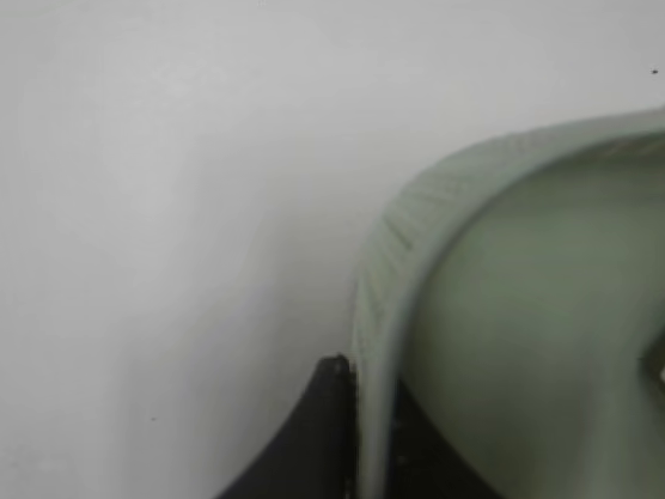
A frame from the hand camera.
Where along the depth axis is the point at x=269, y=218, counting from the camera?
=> 0.19 m
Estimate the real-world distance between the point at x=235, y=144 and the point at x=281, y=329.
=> 0.06 m
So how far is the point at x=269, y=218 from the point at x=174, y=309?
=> 0.04 m
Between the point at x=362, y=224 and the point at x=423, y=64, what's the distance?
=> 0.06 m
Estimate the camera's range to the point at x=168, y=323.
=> 0.19 m
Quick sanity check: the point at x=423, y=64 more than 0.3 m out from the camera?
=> no
